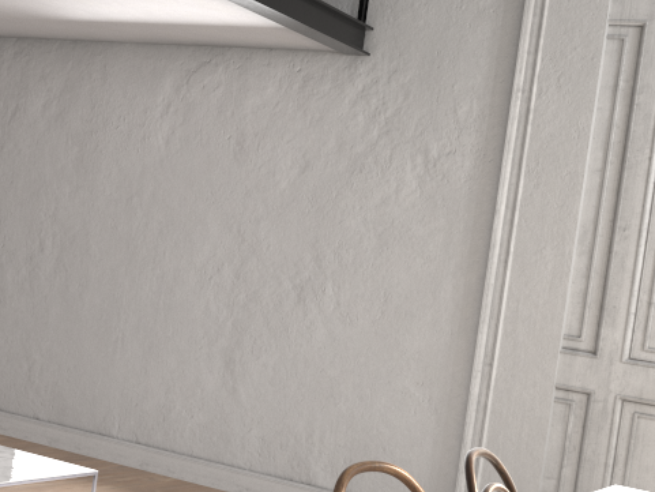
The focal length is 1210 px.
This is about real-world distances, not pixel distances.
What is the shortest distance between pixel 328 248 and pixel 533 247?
1.15 m

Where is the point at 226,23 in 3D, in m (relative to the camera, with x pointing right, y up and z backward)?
(-0.51, 1.13, -6.21)

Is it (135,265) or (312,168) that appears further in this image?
(135,265)

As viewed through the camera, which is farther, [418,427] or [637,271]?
[418,427]

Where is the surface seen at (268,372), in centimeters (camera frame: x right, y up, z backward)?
(-32, -70, -661)

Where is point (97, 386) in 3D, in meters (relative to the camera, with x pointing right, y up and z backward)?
(-1.37, -0.84, -7.19)

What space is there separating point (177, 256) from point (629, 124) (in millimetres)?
2681

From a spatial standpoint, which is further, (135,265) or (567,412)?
(135,265)

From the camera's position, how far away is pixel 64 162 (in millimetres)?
7450

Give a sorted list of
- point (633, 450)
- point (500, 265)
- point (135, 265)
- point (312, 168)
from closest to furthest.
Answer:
1. point (633, 450)
2. point (500, 265)
3. point (312, 168)
4. point (135, 265)

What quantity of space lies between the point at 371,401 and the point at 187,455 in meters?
1.22

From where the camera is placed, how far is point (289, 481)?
6.47 meters

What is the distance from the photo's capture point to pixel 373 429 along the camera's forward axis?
6270mm

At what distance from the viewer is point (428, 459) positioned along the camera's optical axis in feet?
20.0

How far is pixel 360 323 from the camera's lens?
6363mm

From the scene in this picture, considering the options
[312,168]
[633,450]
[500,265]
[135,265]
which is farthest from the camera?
[135,265]

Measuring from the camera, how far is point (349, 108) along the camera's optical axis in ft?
21.3

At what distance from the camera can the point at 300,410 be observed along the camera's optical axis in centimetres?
650

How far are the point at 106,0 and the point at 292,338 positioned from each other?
200 centimetres

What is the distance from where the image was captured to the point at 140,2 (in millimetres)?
5969

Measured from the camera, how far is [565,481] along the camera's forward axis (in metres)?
5.78

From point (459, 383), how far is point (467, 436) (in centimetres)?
27

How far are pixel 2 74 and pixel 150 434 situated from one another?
8.30 ft
